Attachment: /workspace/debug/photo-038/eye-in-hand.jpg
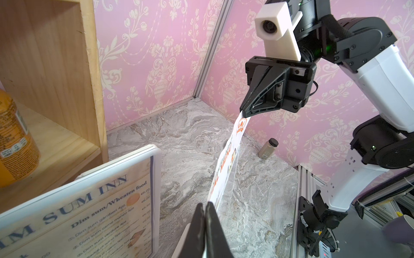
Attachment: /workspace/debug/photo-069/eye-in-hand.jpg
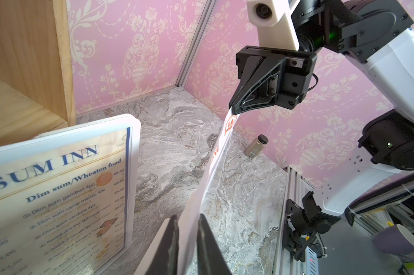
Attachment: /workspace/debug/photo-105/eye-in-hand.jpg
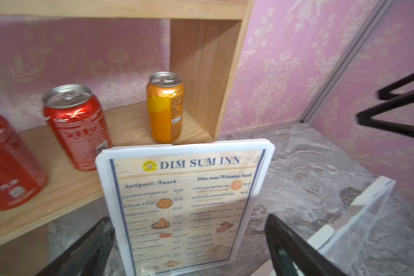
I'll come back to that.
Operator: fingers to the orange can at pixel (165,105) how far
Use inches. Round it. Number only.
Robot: 7
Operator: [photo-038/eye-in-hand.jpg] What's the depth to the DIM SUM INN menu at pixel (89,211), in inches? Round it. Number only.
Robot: 6
